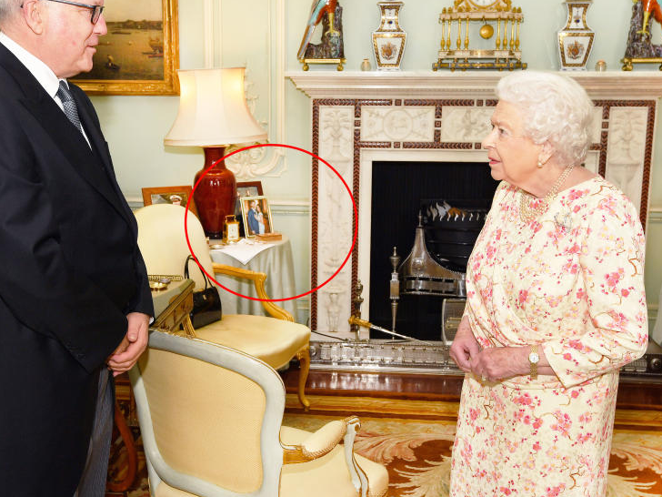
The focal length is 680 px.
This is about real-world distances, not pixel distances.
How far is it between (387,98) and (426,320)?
1493 millimetres

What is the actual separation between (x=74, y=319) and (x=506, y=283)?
93cm

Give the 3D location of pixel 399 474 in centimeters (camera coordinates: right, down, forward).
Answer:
(27, 88, 270)

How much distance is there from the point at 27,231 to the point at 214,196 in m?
2.43

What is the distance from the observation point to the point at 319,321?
165 inches

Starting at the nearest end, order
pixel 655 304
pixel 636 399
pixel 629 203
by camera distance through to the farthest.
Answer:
pixel 629 203 < pixel 636 399 < pixel 655 304

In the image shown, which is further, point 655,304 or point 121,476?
point 655,304

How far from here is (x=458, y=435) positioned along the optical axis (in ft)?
5.67

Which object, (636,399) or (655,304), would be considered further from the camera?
(655,304)

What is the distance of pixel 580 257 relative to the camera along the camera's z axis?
1.44 meters

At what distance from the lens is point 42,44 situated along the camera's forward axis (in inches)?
56.1

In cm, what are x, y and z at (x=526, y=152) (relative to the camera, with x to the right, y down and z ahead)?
(43, -21, 151)

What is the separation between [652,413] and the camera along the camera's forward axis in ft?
10.9

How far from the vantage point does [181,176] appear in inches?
168

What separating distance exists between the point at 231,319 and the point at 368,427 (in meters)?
0.79

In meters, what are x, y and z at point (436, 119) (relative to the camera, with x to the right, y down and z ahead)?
(0.61, -0.75, 3.97)

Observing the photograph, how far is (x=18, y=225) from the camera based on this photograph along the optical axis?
1270 millimetres

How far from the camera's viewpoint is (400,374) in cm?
373

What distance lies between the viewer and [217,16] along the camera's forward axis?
4.04m

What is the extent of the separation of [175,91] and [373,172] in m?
1.31

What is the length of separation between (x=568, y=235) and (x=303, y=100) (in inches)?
113

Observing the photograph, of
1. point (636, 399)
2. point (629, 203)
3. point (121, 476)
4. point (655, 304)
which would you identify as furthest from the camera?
point (655, 304)

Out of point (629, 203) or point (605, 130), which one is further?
point (605, 130)
